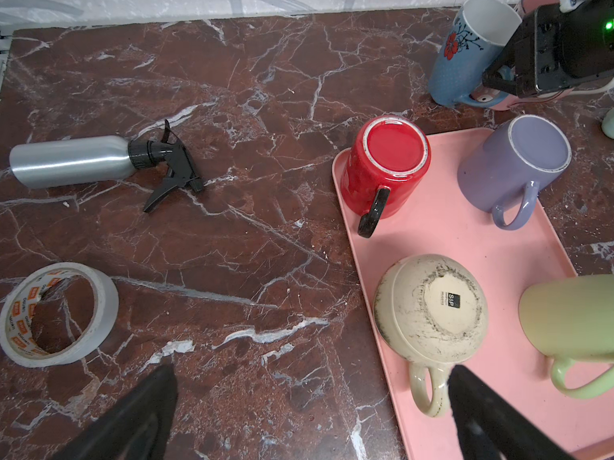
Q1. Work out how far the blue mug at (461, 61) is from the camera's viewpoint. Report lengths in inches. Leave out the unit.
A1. 13.2

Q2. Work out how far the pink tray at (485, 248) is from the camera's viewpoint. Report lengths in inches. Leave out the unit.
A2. 13.4

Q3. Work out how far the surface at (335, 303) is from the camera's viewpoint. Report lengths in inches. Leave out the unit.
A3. 12.3

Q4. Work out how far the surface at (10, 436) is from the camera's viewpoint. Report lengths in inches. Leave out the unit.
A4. 10.2

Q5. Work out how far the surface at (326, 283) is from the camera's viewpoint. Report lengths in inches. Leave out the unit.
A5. 12.5

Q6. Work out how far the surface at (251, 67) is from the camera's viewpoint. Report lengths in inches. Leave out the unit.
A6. 16.6

